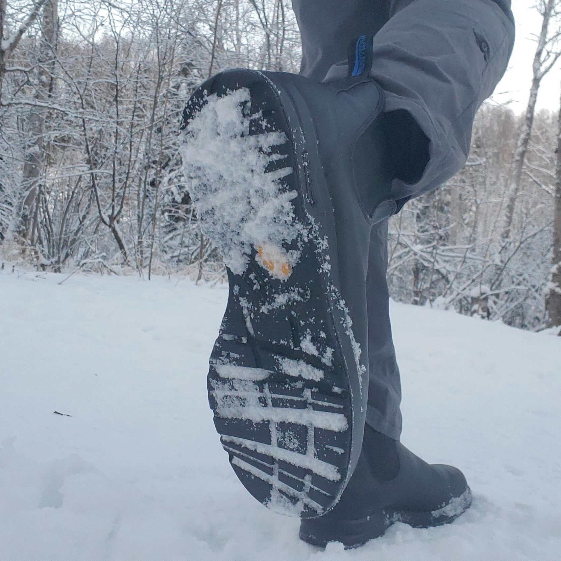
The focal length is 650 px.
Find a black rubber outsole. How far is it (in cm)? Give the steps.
Location: (283, 340)
Endpoints: (267, 77), (294, 512)
Span in the image = sqrt((294 - 267)^2 + (512 - 77)^2) = 436 px
True span ≈ 30.7 cm
Depth = focal length * true span / span in the image = 650 * 30.7 / 436 = 45.8 cm
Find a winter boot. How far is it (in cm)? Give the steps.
Location: (288, 272)
Endpoints: (284, 73), (298, 515)
Span in the image = sqrt((298 - 284)^2 + (515 - 73)^2) = 442 px
True span ≈ 31.4 cm
Depth = focal length * true span / span in the image = 650 * 31.4 / 442 = 46.2 cm
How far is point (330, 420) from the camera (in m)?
0.449
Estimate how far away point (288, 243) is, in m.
0.454
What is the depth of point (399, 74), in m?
0.492
